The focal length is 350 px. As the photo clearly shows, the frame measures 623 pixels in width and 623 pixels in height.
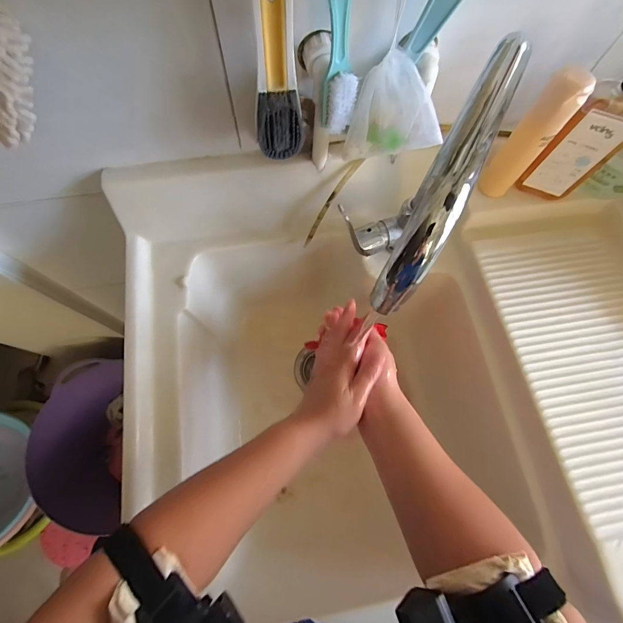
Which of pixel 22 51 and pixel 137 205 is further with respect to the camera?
pixel 137 205

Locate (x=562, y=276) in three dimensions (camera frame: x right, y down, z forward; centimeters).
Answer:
(33.6, -4.8, 47.3)

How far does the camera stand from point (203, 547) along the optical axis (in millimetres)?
282

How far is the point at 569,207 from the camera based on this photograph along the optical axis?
1.621ft

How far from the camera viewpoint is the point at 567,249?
49.3cm

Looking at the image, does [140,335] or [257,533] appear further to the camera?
[257,533]

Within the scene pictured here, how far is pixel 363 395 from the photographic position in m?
0.354

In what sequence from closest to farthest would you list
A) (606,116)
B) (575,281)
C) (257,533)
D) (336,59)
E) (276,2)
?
(276,2) < (336,59) < (606,116) < (575,281) < (257,533)

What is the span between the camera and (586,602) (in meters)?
0.396

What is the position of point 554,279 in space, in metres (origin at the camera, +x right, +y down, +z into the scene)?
(0.324, -0.045, 0.472)

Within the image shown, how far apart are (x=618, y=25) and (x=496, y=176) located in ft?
0.638

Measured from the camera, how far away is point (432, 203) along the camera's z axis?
0.181m

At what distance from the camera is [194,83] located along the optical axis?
357 mm

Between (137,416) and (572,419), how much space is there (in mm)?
511

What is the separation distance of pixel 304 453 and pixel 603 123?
18.51 inches

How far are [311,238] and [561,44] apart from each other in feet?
1.216

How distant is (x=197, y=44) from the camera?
0.321 meters

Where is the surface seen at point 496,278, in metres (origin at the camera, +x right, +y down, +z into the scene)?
(0.250, -0.047, 0.477)

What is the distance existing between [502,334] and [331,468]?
14.26 inches

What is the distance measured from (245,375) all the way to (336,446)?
23.1cm

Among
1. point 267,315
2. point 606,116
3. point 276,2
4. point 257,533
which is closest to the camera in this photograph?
point 276,2

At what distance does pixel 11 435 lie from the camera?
3.384 ft

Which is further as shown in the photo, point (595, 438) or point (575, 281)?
point (575, 281)
